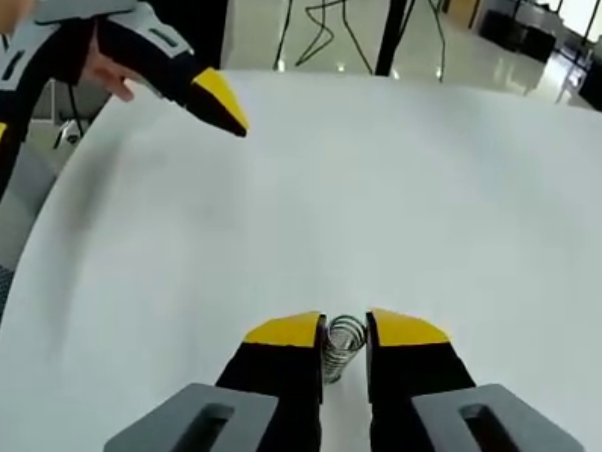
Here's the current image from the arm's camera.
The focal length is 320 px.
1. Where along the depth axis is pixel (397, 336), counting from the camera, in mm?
93 mm
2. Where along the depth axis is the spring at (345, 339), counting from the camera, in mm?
123 mm
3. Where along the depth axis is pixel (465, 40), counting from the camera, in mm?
3321 mm
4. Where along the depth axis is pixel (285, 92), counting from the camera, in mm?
365 mm
